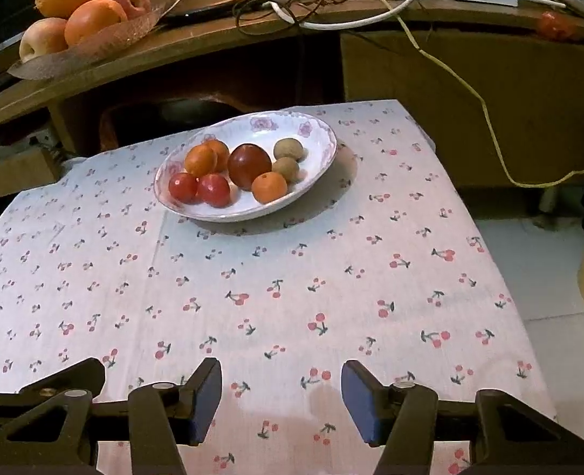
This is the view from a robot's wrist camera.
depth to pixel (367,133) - 43.8 cm.
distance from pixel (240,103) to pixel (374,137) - 20.9 cm.
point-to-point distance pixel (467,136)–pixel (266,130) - 29.0 cm.
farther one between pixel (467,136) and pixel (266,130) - Pixel (467,136).
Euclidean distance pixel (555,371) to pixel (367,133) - 42.9 cm.
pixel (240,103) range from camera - 53.7 cm.
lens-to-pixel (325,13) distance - 43.1 cm.
